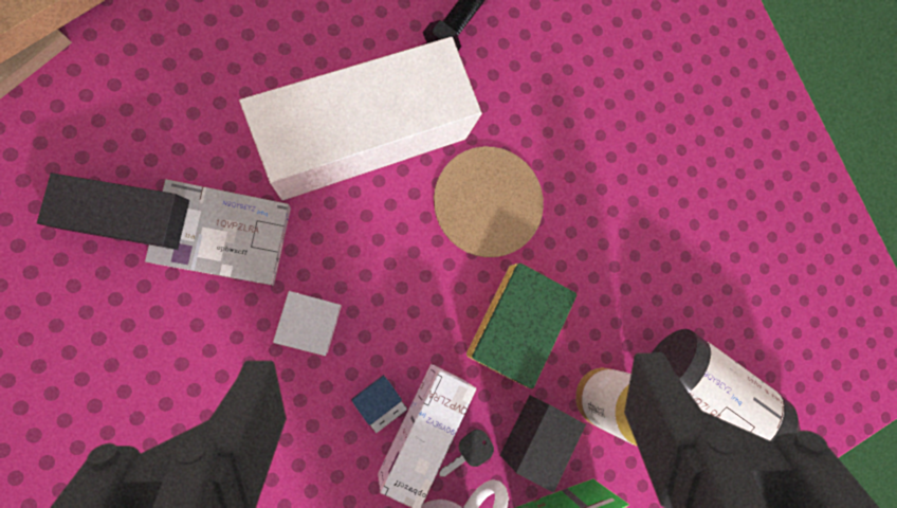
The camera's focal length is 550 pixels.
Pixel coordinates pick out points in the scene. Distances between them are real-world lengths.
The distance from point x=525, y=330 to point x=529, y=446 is 9.4 centimetres.
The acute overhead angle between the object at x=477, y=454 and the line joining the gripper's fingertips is 32°.
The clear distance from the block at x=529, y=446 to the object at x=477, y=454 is 0.7 centimetres.
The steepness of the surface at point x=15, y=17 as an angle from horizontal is 10°.
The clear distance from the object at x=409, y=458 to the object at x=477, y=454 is 1.5 centimetres.
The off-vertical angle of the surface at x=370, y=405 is 90°.
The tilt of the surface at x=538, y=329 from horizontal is 0°.
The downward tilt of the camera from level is 79°.
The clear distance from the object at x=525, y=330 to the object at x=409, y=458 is 2.0 centimetres.
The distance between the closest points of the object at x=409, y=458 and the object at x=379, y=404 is 0.3 centimetres.
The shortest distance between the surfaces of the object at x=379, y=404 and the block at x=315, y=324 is 4.4 centimetres.
